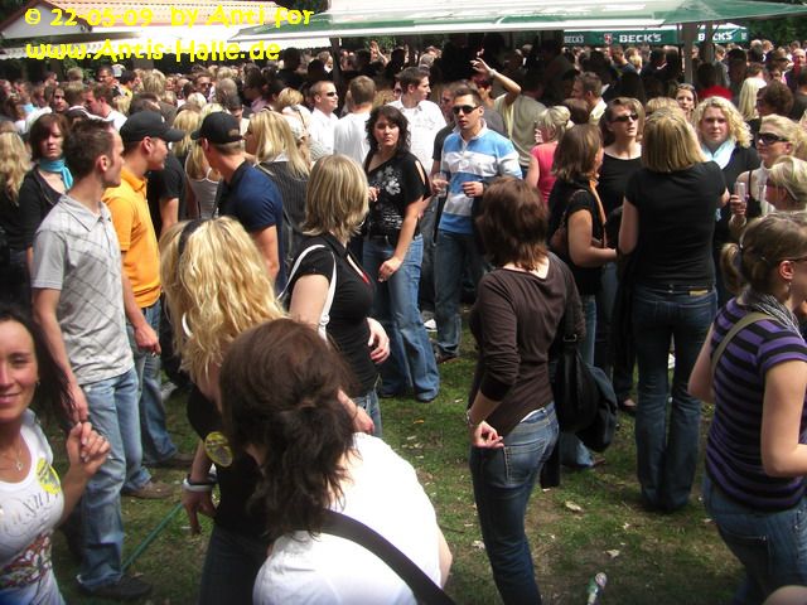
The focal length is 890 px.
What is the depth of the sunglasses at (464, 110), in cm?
545.0
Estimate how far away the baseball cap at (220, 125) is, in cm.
420.0
